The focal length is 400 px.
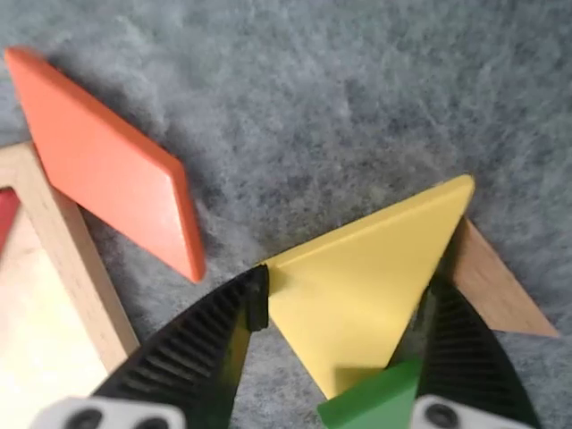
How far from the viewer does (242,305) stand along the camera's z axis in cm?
10.5

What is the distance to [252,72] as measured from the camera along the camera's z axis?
0.104 metres

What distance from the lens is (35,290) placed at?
0.424ft

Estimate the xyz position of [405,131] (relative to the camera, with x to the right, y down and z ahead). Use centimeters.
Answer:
(3.3, -2.1, 11.0)

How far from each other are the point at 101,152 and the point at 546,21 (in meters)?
0.116

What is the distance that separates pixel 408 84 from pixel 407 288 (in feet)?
0.185

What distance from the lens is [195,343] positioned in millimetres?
91

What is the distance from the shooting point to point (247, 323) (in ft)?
0.359

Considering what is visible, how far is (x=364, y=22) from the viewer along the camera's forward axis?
0.100 metres

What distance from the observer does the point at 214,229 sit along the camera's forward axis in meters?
0.121

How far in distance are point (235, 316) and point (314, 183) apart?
4.2 cm

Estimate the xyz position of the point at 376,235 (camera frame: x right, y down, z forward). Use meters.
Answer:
(0.026, 0.007, 0.110)

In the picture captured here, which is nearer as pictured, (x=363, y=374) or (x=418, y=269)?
(x=418, y=269)

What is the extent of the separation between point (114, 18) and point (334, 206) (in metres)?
0.075

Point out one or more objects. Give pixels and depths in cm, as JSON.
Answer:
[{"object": "yellow triangle", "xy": [367, 277], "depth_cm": 11.7}, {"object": "orange parallelogram", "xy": [107, 161], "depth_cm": 10.6}]

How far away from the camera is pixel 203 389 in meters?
0.080

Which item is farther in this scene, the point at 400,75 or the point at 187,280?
the point at 187,280
